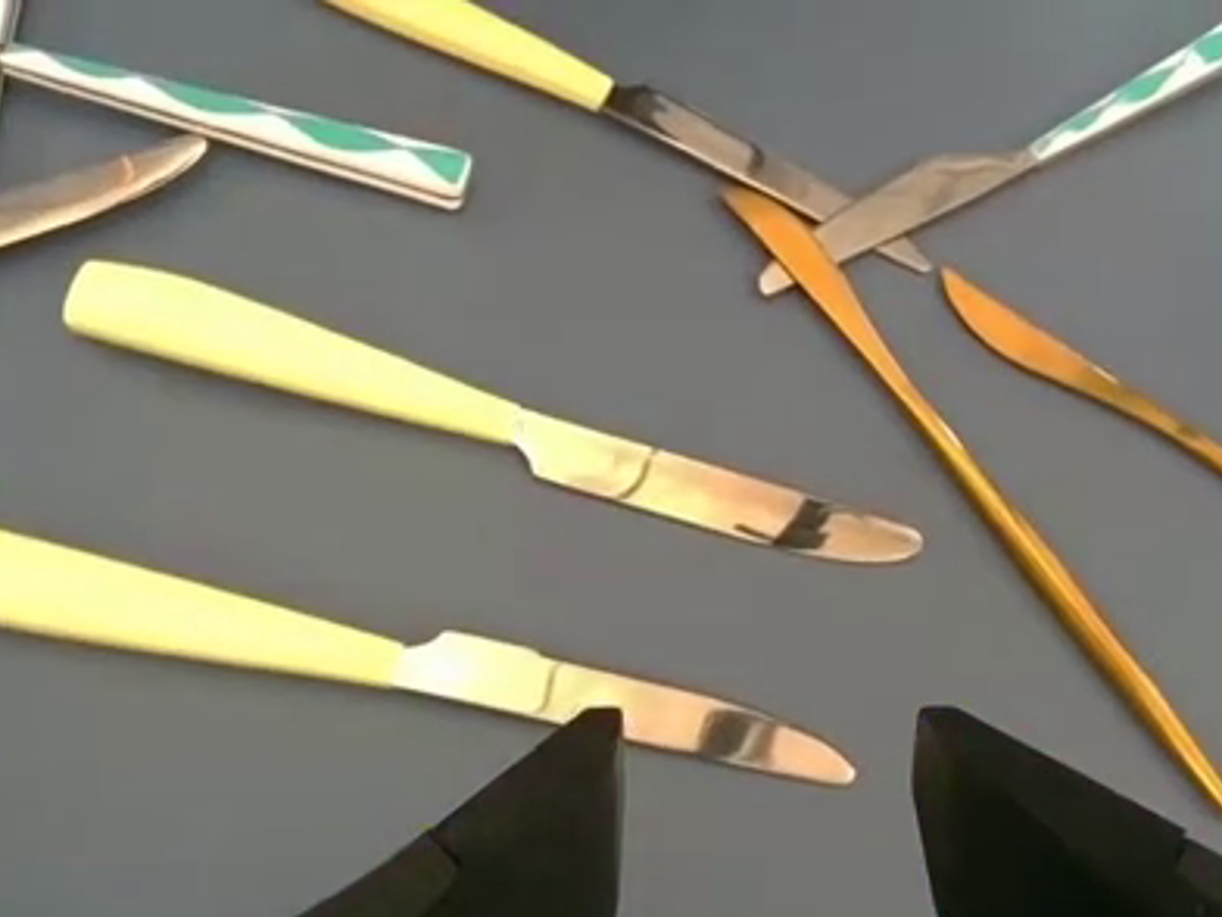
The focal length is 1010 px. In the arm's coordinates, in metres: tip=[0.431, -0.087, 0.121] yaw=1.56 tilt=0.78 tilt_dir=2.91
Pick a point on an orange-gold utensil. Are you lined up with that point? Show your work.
Orange-gold utensil: at (777, 229)
Going straight down, the gripper lands at: (604, 881)
Gap right in the picture: about 0.044 m
Gap up in the picture: about 0.179 m
Picture right, in the arm's axes = (cos(yaw), sin(yaw)) = (cos(1.56), sin(1.56)) = (0.011, 1.000)
Picture up, in the arm's axes = (-sin(yaw), cos(yaw)) = (-1.000, 0.011)
Move = gap right * picture right + gap up * picture up = 0.044 * (0.011, 1.000) + 0.179 * (-1.000, 0.011) = (-0.179, 0.046) m
Goal = tip + move = (0.431, -0.087) + (-0.179, 0.046) = (0.252, -0.041) m
Length of the move = sqrt((-0.179)^2 + 0.046^2) = 0.185 m
Lined up (within 0.02 m)? 0.185 >= 0.02, so no
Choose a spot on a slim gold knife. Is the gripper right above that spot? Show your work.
Slim gold knife: at (1014, 338)
Going straight down, the gripper lands at: (604, 881)
Gap right in the picture: about 0.115 m
Gap up in the picture: about 0.152 m
Picture right, in the arm's axes = (cos(yaw), sin(yaw)) = (cos(1.56), sin(1.56)) = (0.011, 1.000)
Picture up, in the arm's axes = (-sin(yaw), cos(yaw)) = (-1.000, 0.011)
Move = gap right * picture right + gap up * picture up = 0.115 * (0.011, 1.000) + 0.152 * (-1.000, 0.011) = (-0.151, 0.117) m
Goal = tip + move = (0.431, -0.087) + (-0.151, 0.117) = (0.280, 0.030) m
Length of the move = sqrt((-0.151)^2 + 0.117^2) = 0.191 m
Lined up (within 0.02 m)? 0.191 >= 0.02, so no
